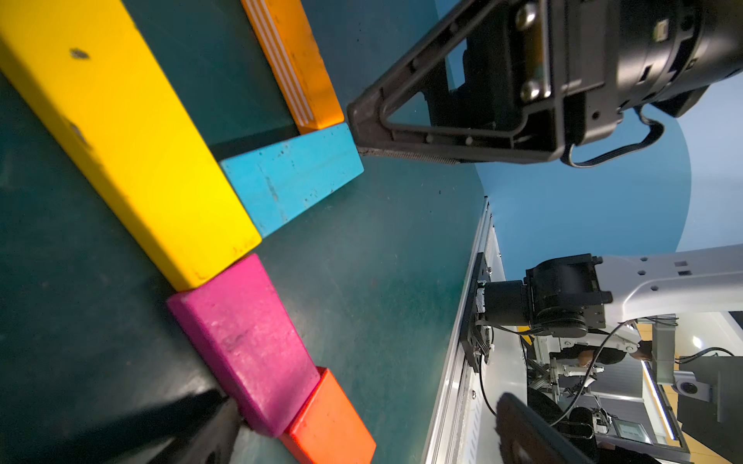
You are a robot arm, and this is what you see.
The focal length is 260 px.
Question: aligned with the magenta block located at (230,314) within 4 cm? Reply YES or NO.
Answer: NO

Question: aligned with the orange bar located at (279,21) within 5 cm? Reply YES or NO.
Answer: NO

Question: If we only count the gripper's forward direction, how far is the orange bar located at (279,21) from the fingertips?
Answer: Estimated 8.6 cm.

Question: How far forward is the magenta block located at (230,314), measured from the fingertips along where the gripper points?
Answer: 0.5 cm forward.

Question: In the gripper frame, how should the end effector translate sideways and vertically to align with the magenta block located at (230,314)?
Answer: Go 4.6 cm left and 3.0 cm up.

